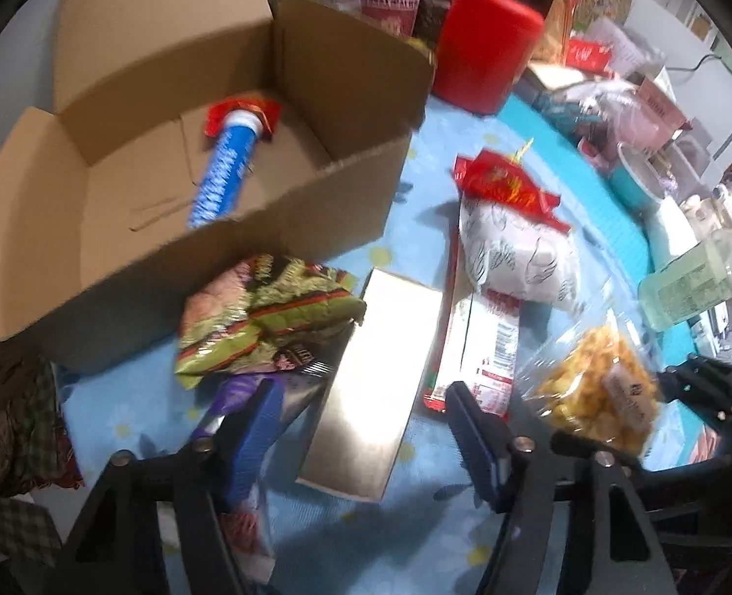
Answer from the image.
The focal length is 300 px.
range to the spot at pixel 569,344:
133 millimetres.
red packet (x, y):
504,184
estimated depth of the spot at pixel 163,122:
221 millimetres.
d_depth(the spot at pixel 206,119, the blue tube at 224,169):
54 millimetres.
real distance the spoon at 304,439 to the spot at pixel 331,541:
Not in the image.
